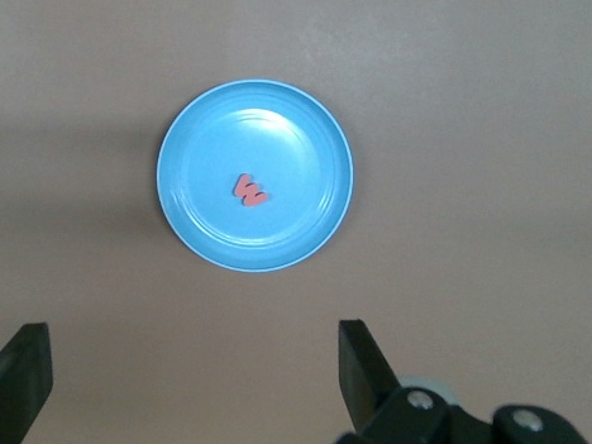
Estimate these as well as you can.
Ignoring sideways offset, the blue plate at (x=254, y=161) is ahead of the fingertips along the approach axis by 34.9 cm.
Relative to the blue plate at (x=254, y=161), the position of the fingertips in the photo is lower.
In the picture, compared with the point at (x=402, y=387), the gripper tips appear higher.
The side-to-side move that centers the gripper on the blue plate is 4.2 cm to the right.
